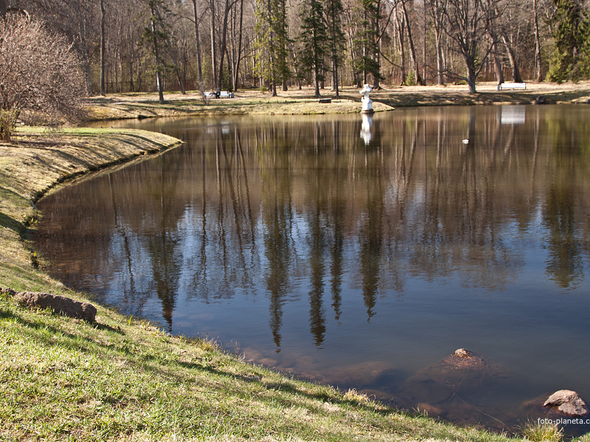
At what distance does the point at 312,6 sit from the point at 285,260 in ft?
193

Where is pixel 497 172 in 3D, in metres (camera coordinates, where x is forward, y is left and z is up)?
(20.62, -7.39, 1.78)

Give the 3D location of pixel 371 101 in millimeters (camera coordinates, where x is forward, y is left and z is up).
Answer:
(55299, -7555, 11767)

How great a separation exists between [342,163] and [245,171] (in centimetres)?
426

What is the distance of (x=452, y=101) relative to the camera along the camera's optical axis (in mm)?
61592

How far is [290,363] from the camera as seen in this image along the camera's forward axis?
7.50 m

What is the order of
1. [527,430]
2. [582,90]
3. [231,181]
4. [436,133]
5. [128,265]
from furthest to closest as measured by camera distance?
1. [582,90]
2. [436,133]
3. [231,181]
4. [128,265]
5. [527,430]

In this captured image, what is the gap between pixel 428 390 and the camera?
265 inches

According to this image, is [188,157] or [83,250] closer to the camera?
[83,250]

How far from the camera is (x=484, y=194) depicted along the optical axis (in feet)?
56.0

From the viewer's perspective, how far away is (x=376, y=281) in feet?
33.8

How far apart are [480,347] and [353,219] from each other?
7.01 m

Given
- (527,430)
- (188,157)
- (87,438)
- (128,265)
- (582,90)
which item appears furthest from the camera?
(582,90)

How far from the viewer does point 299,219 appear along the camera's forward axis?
47.9ft

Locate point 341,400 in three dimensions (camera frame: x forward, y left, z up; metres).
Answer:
(6.04, -0.50, -1.94)

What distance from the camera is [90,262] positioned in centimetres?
1157

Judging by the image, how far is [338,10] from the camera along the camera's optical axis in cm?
6764

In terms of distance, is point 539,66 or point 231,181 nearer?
point 231,181

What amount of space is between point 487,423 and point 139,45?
213 feet

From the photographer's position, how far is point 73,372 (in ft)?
15.9

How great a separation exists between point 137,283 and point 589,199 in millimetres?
12801

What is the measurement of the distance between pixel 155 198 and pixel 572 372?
1372 cm

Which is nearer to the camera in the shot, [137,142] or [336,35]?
[137,142]
